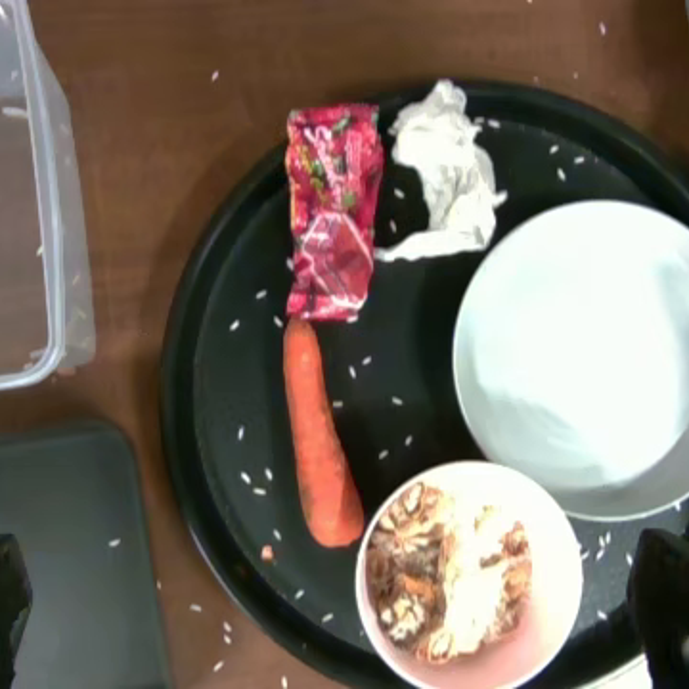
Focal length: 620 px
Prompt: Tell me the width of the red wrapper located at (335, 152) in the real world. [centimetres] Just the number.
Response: 5

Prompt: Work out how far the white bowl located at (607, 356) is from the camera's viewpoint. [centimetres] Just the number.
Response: 38

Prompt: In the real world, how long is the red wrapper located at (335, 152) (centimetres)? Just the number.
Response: 12

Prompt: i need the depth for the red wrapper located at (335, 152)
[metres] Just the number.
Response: 0.36

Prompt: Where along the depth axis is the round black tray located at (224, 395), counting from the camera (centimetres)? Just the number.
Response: 36

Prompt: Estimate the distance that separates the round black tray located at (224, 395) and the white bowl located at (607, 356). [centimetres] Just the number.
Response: 23

